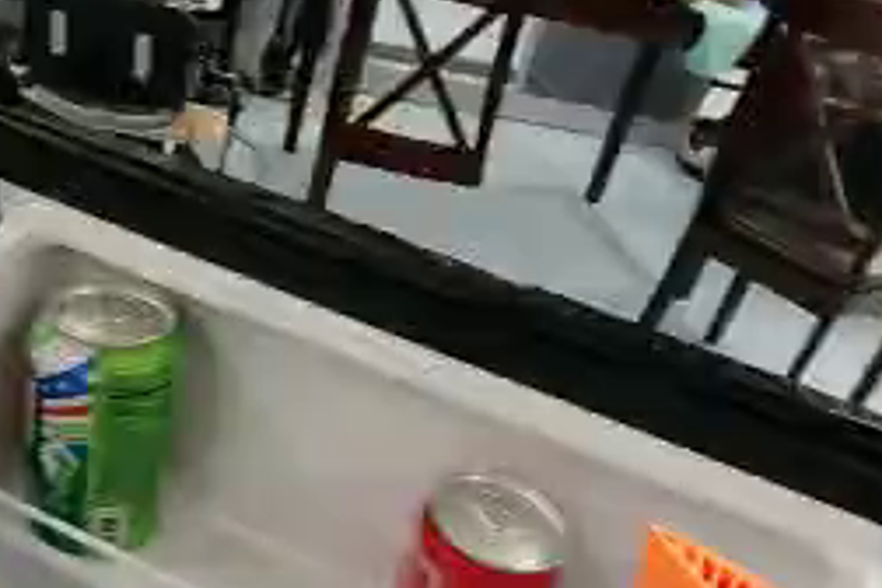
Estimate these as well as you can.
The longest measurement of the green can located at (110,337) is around 11.2 centimeters.
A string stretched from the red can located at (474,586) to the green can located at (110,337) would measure 16.8 centimeters.
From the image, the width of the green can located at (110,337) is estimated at 5.7 centimeters.
